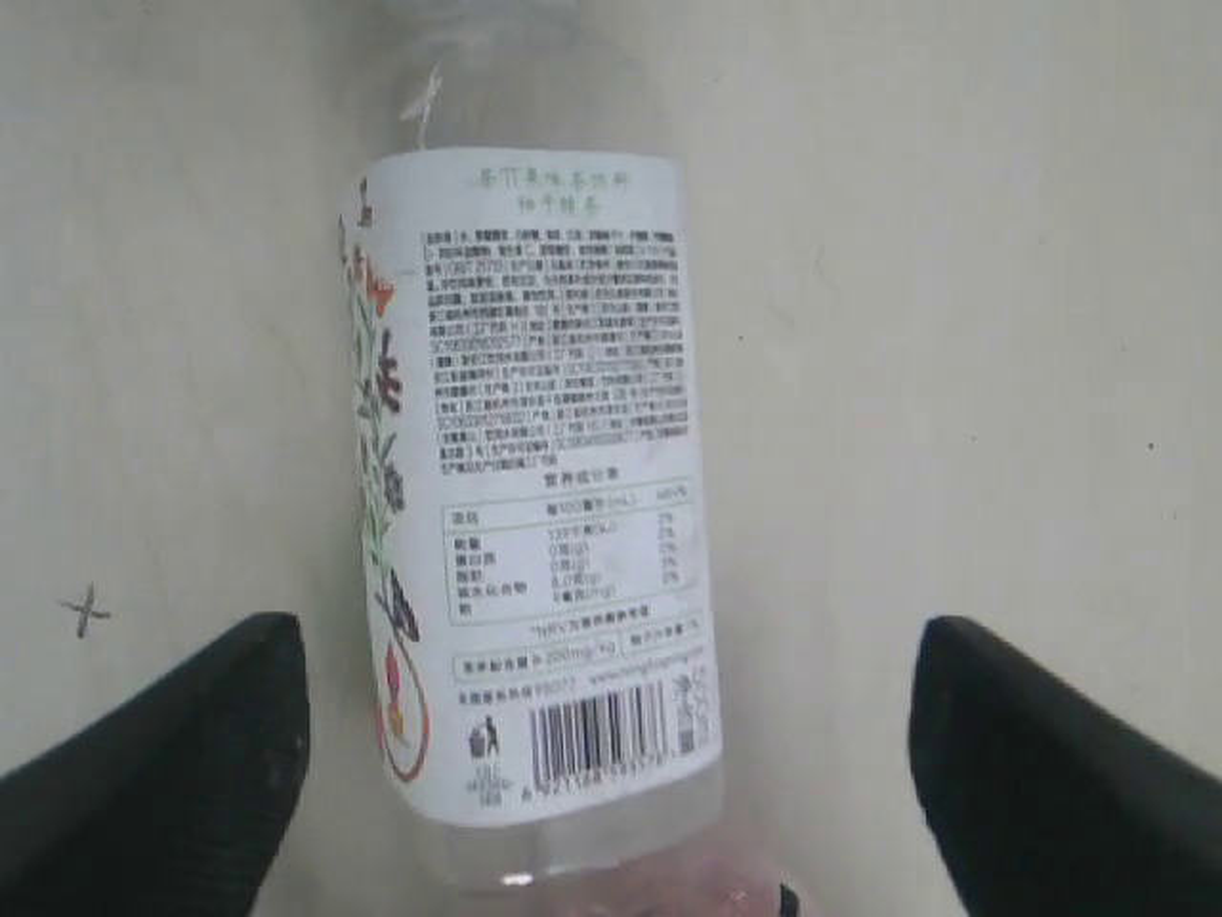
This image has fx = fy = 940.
The true width of the white label at [545, 499] is 6.0 cm.
The depth of the white label at [545, 499] is 15.3 cm.
In real life, the white label at [545, 499] is about 10.8 cm long.
